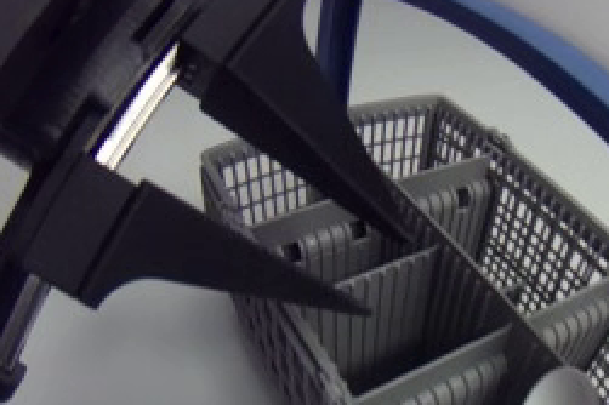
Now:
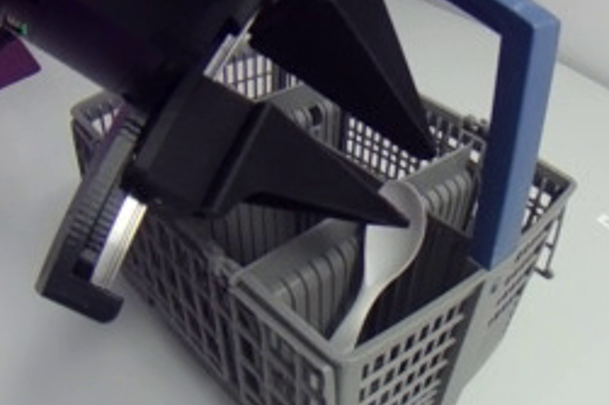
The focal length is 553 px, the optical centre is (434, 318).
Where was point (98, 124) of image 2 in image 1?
[228, 174]
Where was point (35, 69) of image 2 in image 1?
hidden
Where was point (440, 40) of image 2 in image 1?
hidden
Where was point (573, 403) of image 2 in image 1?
out of view
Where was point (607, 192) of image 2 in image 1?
out of view
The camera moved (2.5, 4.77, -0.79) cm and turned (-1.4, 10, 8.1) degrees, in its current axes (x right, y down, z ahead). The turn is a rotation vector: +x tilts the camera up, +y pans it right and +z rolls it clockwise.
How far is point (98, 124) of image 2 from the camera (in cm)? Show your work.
Same point in image 1: (228, 174)
Lens distortion: too large to triangulate
Depth ~ 25.8 cm
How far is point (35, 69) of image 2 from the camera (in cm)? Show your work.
Same point in image 1: hidden, so can't triangulate
Depth ~ 47.7 cm
